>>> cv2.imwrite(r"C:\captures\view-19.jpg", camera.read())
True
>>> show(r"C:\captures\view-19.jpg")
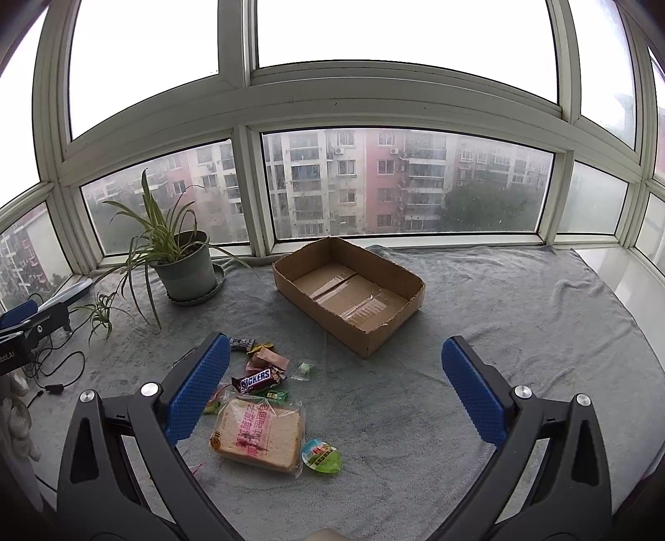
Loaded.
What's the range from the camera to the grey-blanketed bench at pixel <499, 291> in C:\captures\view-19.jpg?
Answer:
48.0 cm
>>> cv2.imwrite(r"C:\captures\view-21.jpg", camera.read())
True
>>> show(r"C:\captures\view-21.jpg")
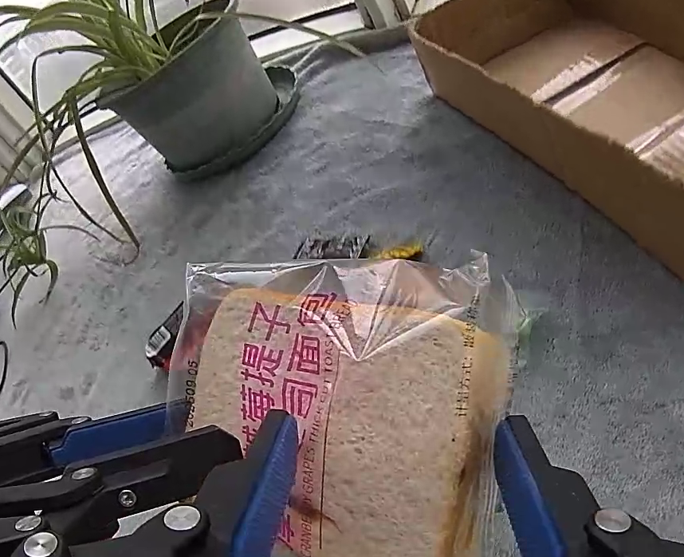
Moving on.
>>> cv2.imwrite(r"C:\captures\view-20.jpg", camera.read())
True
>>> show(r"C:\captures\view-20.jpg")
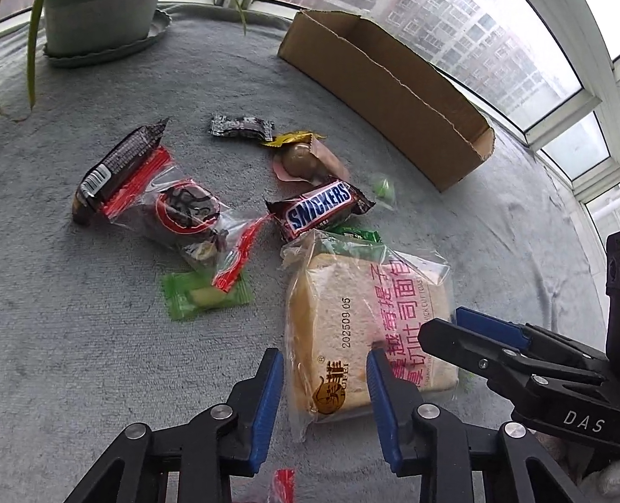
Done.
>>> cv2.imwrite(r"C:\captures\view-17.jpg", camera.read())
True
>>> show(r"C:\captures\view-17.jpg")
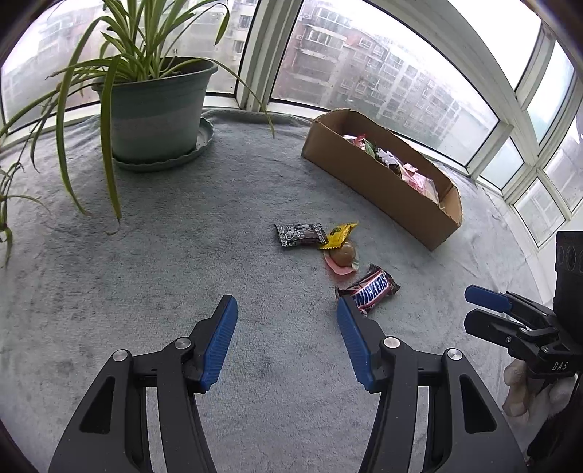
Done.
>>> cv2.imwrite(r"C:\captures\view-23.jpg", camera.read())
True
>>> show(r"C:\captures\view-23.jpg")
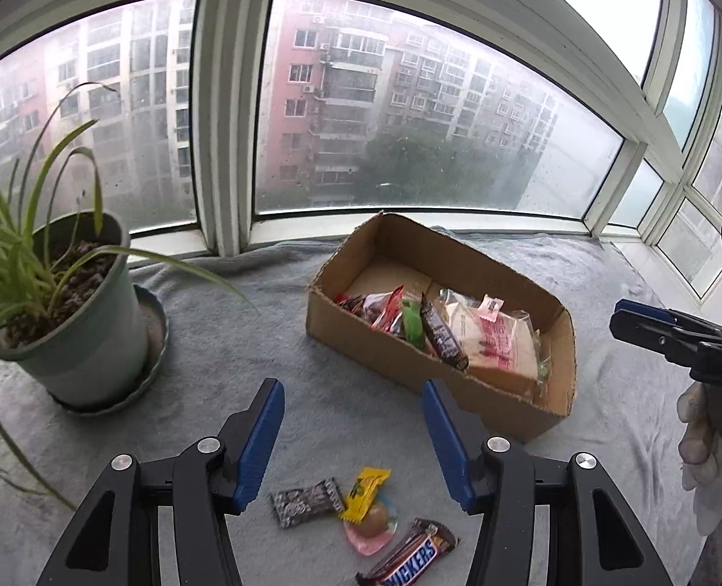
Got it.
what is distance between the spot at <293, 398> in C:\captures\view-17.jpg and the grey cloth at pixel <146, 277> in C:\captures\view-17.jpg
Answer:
14.8 cm
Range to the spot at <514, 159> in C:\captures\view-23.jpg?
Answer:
45.8 cm
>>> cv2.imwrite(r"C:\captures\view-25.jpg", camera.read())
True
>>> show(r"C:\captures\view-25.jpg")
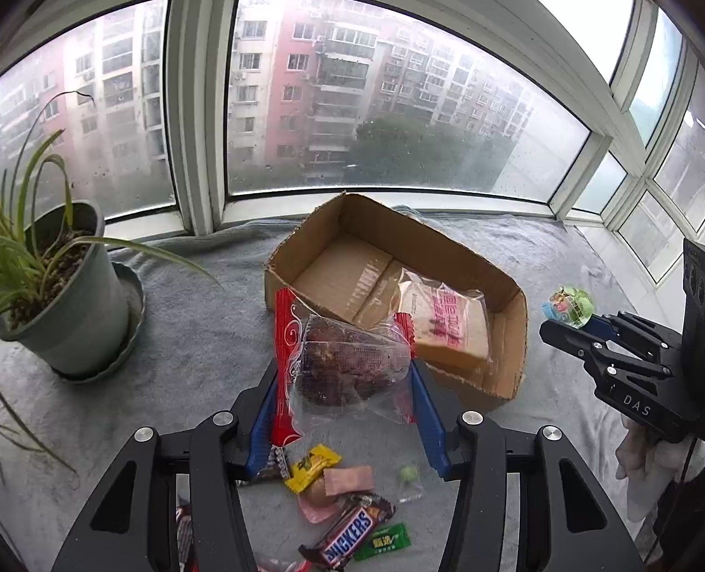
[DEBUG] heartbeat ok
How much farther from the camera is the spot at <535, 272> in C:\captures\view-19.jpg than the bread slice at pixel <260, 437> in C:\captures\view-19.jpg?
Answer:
28.4 cm
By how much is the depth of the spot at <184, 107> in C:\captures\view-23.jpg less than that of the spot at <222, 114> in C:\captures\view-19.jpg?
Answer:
18.4 cm
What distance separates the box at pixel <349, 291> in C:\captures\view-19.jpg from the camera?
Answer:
51.0 cm
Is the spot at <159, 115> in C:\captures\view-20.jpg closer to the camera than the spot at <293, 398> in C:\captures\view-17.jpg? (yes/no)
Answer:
No
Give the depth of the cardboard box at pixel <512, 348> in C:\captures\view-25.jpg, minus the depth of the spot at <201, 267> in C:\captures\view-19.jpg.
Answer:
-22.2 cm
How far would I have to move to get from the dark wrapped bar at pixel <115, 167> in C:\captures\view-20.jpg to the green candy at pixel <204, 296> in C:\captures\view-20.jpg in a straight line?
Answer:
8.4 cm
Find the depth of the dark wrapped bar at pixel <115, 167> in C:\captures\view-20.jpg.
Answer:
12.4 cm
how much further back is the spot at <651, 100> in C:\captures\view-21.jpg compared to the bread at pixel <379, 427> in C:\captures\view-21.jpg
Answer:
14.6 cm
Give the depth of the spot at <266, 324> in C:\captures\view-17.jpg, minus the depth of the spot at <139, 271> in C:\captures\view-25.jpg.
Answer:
-9.6 cm
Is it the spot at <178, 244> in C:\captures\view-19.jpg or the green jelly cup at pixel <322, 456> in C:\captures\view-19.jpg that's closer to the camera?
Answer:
The green jelly cup at pixel <322, 456> in C:\captures\view-19.jpg
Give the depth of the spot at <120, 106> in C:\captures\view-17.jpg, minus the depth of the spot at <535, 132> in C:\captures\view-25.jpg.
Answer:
-29.0 cm
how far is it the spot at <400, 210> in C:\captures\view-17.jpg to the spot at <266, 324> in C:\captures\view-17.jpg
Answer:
22.9 cm
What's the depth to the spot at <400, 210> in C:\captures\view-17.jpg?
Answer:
27.6 cm
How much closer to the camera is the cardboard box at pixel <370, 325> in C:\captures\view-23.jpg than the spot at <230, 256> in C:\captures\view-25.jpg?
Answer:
7.6 cm
